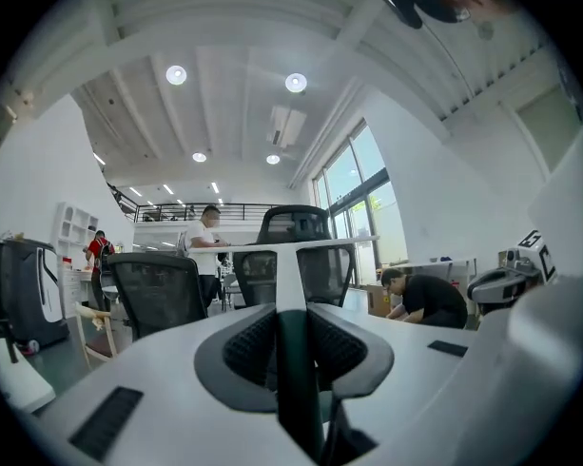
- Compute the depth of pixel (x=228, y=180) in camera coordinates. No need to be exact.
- 5.8m
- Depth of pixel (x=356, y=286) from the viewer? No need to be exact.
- 3.7m
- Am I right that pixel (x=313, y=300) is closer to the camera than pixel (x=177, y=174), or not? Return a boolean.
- true
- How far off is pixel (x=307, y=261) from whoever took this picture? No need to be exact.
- 0.6m
